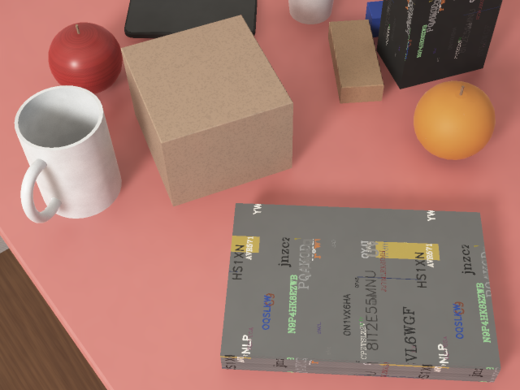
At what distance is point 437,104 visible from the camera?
2.310ft

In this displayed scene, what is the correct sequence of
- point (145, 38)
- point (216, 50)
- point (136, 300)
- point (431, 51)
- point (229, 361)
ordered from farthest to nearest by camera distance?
point (145, 38)
point (431, 51)
point (216, 50)
point (136, 300)
point (229, 361)

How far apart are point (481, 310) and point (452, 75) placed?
0.293 meters

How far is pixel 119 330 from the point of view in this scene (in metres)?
0.644

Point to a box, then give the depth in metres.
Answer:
(355, 62), 0.797 metres

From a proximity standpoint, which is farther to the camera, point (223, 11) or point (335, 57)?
point (223, 11)

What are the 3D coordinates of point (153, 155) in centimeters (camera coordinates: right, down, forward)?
(-10.3, -3.8, 74.6)

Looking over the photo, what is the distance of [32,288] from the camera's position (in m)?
1.583

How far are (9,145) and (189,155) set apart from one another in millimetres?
213

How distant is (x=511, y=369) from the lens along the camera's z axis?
616 millimetres

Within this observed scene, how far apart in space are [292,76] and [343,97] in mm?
66

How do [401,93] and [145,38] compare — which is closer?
[401,93]

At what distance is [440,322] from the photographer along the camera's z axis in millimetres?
615

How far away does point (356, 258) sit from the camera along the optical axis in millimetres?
652

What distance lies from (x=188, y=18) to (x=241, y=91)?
0.225 m

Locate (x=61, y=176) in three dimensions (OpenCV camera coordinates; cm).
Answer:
(-17.1, -1.6, 66.4)

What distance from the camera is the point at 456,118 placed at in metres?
0.695

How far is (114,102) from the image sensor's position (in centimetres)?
80.2
